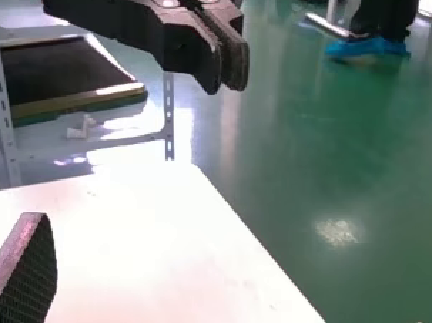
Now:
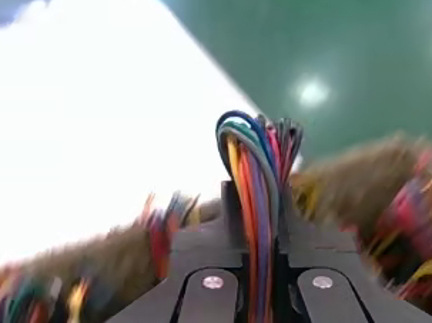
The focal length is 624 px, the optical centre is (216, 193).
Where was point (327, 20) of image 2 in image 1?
[353, 167]
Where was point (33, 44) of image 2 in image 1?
[78, 200]
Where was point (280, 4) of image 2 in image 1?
[308, 151]
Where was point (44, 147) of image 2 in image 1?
[83, 302]
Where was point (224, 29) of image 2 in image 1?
[254, 173]
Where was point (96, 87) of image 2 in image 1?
[134, 244]
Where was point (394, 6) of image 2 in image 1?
[418, 154]
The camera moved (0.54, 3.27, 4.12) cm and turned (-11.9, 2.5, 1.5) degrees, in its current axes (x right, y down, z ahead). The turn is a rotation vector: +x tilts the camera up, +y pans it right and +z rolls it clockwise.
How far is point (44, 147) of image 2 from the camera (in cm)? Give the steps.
Same point in image 1: (83, 302)
Lens distortion: small
Without the rotation = (83, 302) rotated by (11.9, -2.5, -1.5) degrees = (58, 176)
Parallax in y = 176 − 147 = 29 px
Pixels from centre = 176 − 193 = -17 px
Depth = (focal length × move down − pixels from centre × move ahead) ÷ parallax = (624 × 3.27 − (-17) × 4.12) ÷ 29 = (2040.48 − (-70.04)) ÷ 29 = 2110.52 ÷ 29 = 72.8 cm
